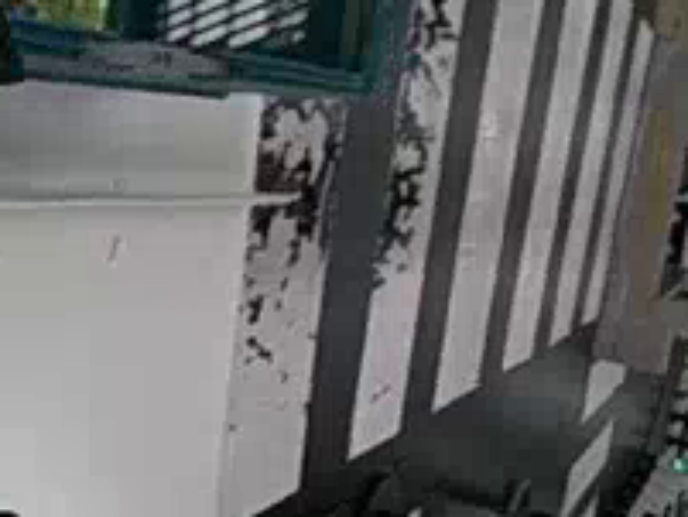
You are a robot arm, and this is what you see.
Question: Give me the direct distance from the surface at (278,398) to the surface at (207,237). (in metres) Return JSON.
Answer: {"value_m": 1.62}

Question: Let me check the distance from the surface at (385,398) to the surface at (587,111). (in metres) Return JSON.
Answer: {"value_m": 2.59}

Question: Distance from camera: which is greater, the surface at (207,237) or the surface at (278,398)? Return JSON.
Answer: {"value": "surface at (278,398)"}

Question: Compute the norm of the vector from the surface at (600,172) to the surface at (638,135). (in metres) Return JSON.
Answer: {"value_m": 1.19}

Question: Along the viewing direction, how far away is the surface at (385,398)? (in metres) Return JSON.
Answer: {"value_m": 2.76}

